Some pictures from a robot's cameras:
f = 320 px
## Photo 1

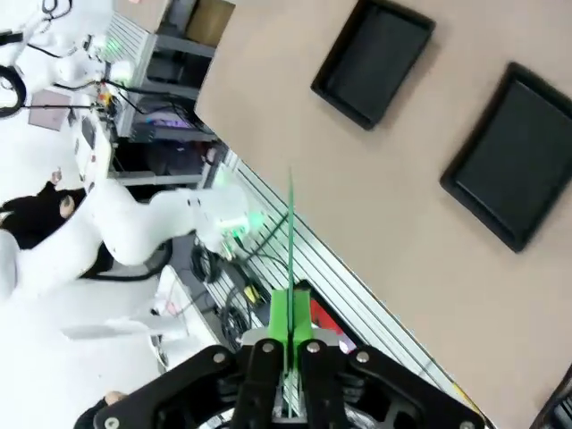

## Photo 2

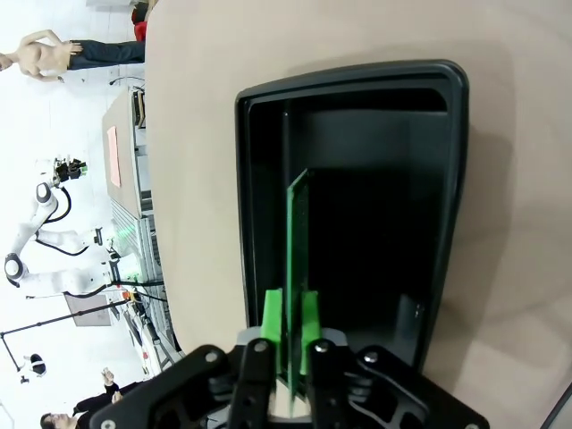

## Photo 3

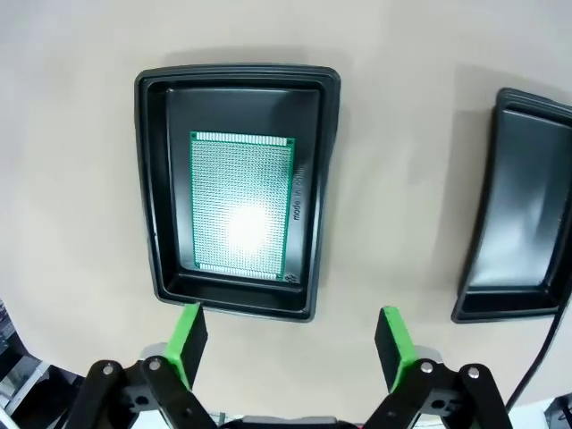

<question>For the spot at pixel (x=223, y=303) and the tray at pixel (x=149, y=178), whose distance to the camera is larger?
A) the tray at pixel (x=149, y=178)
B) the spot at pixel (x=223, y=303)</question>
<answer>B</answer>
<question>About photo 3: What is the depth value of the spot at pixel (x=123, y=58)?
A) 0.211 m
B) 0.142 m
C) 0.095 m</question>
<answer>A</answer>
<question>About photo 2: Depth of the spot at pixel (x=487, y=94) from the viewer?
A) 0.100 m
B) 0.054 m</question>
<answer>A</answer>
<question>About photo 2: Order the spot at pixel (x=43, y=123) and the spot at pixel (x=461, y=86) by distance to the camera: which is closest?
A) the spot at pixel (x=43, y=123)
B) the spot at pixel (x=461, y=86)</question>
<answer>B</answer>
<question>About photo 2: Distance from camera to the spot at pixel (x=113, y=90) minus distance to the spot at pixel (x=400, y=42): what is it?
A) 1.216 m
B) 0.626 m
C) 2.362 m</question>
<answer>C</answer>
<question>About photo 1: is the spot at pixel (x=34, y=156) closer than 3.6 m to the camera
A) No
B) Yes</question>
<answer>B</answer>
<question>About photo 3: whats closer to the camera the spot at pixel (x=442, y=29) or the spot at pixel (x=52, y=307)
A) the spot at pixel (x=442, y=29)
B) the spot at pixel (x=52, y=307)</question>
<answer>A</answer>
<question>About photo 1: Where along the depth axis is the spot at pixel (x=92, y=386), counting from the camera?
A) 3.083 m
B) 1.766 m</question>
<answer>B</answer>
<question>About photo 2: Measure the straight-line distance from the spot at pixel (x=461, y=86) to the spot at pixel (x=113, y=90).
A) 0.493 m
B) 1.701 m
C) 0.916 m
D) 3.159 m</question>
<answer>D</answer>
